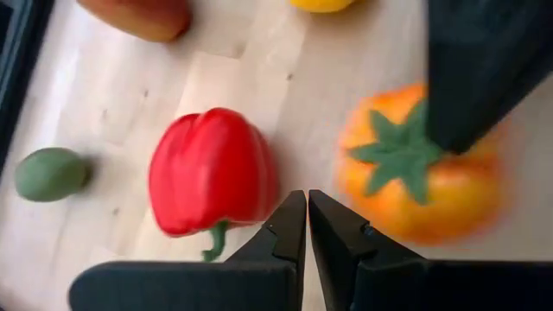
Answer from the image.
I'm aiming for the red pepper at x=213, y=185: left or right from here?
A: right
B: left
B
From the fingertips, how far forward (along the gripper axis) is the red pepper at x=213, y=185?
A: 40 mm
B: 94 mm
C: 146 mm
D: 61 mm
A
